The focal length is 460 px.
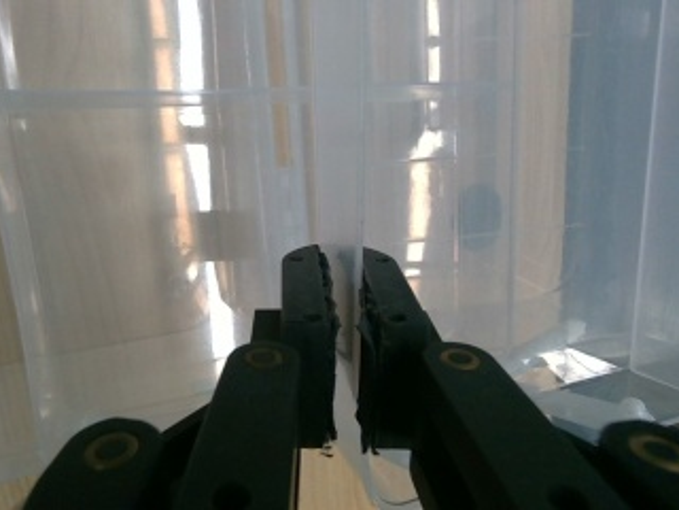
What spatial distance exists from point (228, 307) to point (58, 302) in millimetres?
95

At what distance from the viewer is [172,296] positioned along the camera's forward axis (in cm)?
26.6

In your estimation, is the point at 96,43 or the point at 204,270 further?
the point at 204,270

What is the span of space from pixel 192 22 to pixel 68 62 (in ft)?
0.224

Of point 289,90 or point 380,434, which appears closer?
point 380,434

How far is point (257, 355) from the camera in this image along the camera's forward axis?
7.1 centimetres

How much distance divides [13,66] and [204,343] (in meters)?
0.180

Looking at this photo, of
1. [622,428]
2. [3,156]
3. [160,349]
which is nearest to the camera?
[622,428]

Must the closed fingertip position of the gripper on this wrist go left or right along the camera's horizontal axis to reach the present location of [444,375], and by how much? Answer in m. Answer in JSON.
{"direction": "right", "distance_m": 0.017}

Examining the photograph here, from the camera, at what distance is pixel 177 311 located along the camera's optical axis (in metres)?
0.269

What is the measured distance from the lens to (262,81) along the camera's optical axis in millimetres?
265

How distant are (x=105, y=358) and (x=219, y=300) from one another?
0.073 metres

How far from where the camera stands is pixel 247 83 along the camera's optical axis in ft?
0.862

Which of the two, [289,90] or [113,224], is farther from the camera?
[289,90]

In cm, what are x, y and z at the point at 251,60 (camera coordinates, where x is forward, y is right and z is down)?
(26.1, -5.1, -11.2)

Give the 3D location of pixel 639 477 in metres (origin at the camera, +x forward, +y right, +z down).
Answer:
(0.056, 0.034, 0.025)

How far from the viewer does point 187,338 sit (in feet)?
0.900

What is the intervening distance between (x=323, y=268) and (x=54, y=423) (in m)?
0.234

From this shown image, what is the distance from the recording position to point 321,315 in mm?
81

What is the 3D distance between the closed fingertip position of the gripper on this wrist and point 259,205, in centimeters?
17.5

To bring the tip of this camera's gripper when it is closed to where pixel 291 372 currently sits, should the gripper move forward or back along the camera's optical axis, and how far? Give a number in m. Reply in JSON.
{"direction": "back", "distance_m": 0.046}

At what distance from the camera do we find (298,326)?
3.10 inches

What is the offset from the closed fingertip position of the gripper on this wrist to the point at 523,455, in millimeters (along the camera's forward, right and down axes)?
(-59, 22, 16)

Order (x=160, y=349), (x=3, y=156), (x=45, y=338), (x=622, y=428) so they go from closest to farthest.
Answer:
(x=622, y=428) → (x=3, y=156) → (x=45, y=338) → (x=160, y=349)

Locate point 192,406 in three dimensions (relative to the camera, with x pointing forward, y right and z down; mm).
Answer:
(283, -93, 96)

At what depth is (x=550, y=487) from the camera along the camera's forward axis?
0.163 feet

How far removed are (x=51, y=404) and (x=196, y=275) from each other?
0.109 meters
